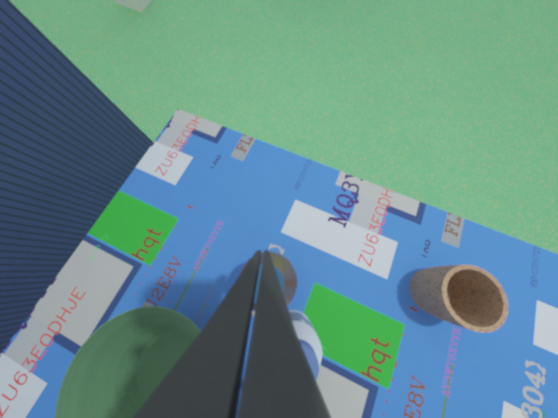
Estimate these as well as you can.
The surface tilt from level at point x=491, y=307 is 90 degrees.
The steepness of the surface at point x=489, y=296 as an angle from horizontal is 89 degrees.
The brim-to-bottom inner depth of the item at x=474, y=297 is 57 millimeters.
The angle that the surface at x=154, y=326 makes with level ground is 57 degrees.
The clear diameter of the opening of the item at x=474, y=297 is 53 millimeters.
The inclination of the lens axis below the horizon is 73 degrees.
